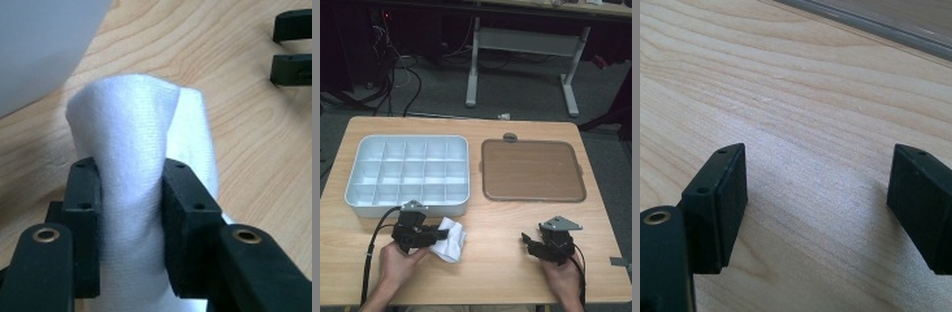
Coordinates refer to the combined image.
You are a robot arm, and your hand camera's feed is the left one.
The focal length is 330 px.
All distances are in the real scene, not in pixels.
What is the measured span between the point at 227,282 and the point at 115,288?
38 millimetres

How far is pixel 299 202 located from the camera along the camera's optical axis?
28.9cm

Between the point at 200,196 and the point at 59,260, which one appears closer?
the point at 59,260

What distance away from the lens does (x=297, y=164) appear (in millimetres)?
309

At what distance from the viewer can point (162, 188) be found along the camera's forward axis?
9.5 cm

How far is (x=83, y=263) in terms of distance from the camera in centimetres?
7.6

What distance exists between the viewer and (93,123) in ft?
0.320

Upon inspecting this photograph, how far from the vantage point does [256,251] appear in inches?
2.71

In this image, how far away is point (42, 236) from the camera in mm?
68

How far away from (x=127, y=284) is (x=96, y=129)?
0.046 metres

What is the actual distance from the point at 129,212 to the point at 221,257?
3.0cm

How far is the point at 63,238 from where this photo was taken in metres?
0.066

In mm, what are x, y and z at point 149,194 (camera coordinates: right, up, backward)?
(-2, -11, -93)

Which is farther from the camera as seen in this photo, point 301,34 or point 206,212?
point 301,34

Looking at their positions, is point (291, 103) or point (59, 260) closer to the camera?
point (59, 260)

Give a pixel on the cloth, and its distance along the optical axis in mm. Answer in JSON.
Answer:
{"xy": [138, 136], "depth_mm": 95}

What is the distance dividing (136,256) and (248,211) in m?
0.181

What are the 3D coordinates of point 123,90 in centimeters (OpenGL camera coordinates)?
(-1.0, 2.0, -9.8)
